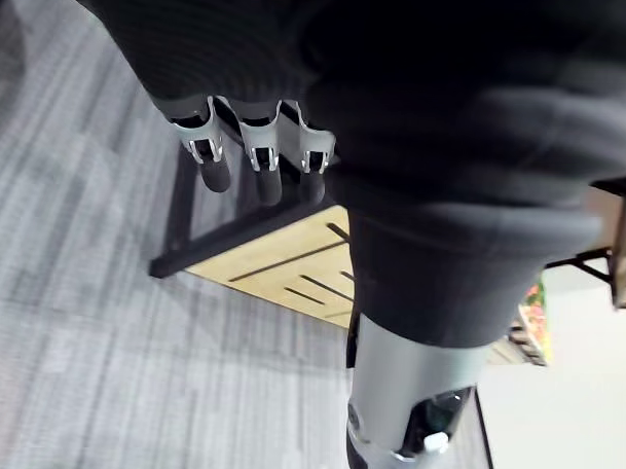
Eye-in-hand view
How far from the camera would you say the point at 54,461 is (cm)? Roughly is fine. Just the number. 51
What is the distance between the point at 337,391 and the point at 54,461, measured point to point (cm)? Roughly is fine. Just the number. 84
What's the 3D distance the point at 28,337 to the point at 305,147 (cm)? Roughly is fine. Just the number. 65
